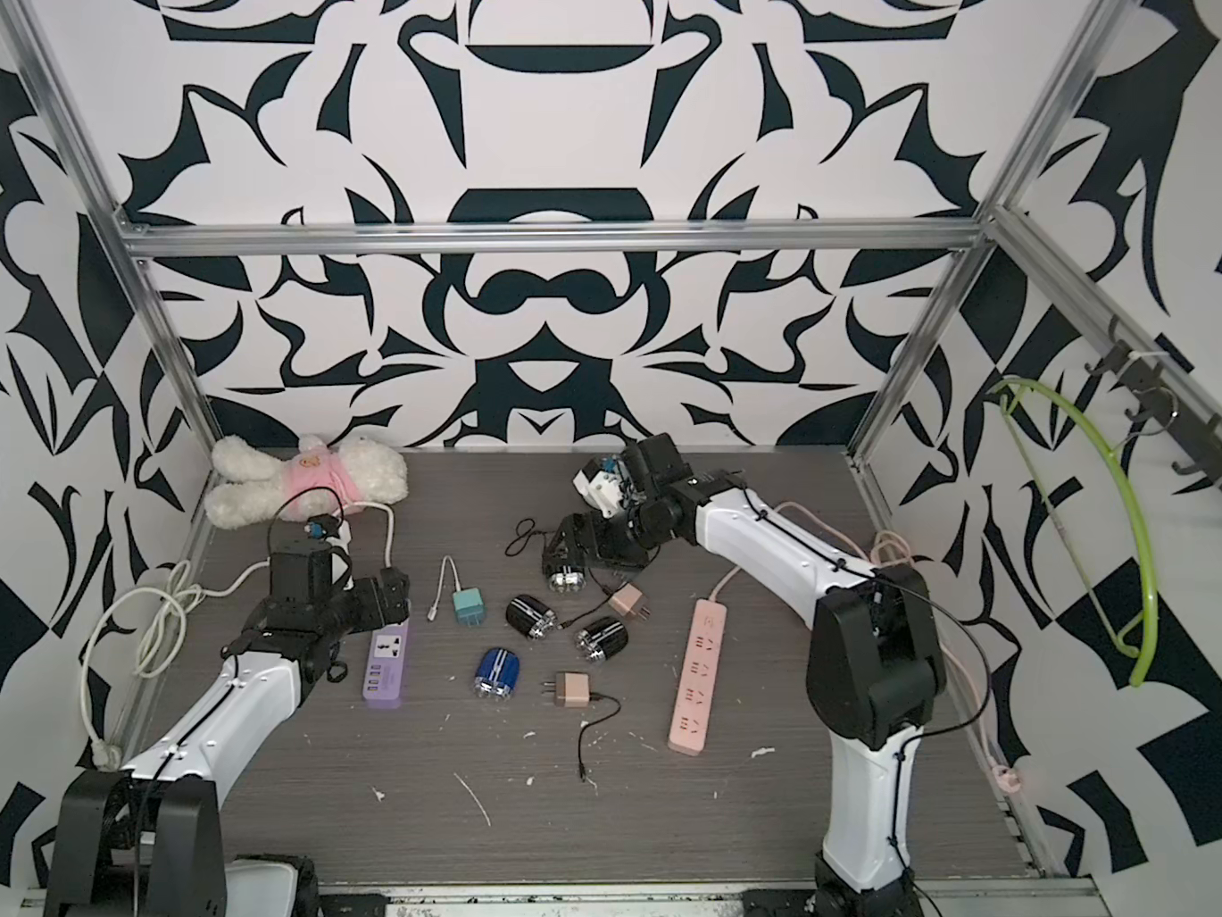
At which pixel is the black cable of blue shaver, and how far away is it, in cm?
(595, 695), 91.7 cm
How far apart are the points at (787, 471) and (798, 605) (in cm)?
69.1
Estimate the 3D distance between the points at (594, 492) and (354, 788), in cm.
48.6
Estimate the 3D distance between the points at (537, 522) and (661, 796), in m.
0.451
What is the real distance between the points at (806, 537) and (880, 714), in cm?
16.0
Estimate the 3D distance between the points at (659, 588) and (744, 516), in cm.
37.7
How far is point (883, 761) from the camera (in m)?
0.572
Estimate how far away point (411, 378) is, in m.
1.153
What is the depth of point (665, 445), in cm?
78.2
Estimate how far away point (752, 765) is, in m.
0.875
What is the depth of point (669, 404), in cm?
119.8
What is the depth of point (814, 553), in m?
0.593
